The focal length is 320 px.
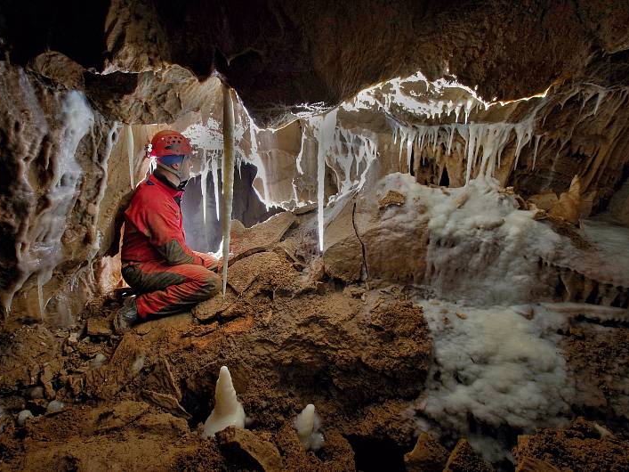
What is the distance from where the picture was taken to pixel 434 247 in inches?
142

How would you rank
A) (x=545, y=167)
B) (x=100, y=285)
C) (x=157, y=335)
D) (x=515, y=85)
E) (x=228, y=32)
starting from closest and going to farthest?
1. (x=228, y=32)
2. (x=515, y=85)
3. (x=157, y=335)
4. (x=100, y=285)
5. (x=545, y=167)

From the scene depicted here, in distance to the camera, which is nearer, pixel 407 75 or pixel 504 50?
pixel 504 50

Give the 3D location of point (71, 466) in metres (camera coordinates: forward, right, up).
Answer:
(1.66, -1.32, -1.25)

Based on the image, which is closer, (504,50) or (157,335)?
(504,50)

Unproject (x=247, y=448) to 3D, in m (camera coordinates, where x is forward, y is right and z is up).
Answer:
(1.82, -0.39, -1.23)

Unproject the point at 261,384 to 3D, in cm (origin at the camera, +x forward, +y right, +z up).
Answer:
(258, -44, -122)

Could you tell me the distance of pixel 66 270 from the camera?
9.94 feet

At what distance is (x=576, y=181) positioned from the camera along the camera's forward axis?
4.26 m

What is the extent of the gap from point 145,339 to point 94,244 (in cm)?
116

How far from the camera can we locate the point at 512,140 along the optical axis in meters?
5.18

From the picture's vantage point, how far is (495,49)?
2181 mm

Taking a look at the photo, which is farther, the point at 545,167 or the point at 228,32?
the point at 545,167

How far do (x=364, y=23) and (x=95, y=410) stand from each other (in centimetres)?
322

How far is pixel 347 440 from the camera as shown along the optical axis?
7.84 ft

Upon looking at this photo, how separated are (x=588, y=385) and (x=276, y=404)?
225 cm

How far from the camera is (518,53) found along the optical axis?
218cm

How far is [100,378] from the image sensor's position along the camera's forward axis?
250cm

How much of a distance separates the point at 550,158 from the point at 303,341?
17.0 ft

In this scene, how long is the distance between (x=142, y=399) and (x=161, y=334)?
645 millimetres

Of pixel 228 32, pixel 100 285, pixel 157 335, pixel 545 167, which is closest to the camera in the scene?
pixel 228 32

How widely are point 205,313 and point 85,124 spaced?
1.95 metres

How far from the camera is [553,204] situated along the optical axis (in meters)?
4.17
